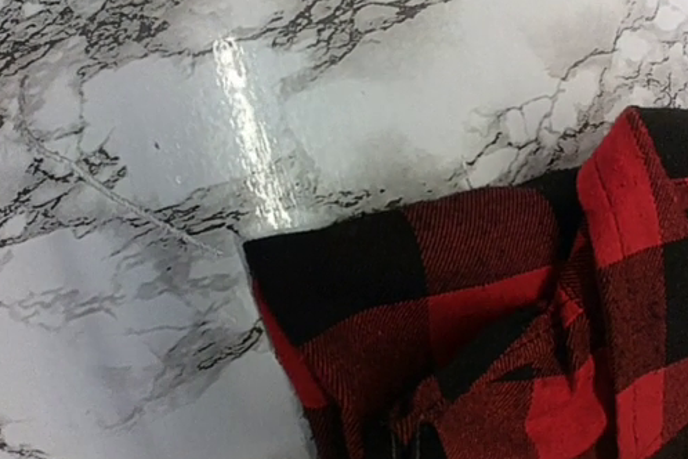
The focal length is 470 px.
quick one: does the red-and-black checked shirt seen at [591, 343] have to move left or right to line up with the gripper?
Left
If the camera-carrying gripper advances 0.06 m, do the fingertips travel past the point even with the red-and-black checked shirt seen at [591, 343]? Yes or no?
Yes
